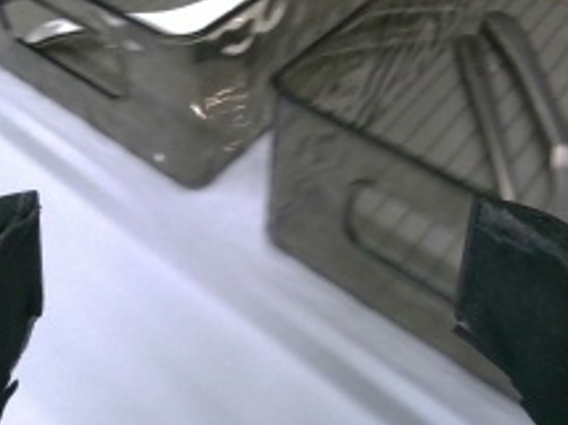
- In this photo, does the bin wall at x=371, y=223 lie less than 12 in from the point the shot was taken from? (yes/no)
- yes
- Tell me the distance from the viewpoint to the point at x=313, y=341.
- Looks like 8.0 in.
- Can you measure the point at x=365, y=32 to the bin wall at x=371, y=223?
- ~3.2 in
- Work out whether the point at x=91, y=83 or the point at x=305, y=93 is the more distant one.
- The point at x=91, y=83.
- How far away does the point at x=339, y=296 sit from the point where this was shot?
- Looks like 8.5 in.
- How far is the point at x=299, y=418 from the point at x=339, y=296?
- approx 1.8 in
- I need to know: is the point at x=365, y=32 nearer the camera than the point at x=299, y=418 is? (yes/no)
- no
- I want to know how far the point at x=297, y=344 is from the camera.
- Roughly 8.0 in from the viewpoint.
